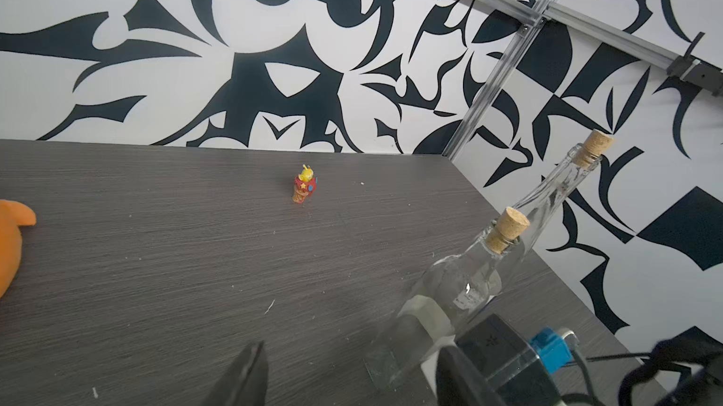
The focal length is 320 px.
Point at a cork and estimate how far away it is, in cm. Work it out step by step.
Position in the image: (512, 223)
Edge pixels: (491, 249), (520, 212)
Span in the image = √((520 − 491)² + (249 − 212)²) = 47 px
Actual span ≈ 3.9 cm
Depth = focal length × actual span ÷ span in the image = 320 × 3.9 ÷ 47 = 26.6 cm
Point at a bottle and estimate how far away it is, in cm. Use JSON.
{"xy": [462, 279], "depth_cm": 30.0}
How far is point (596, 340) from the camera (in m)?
0.610
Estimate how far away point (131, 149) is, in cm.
54.2
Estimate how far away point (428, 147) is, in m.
0.983
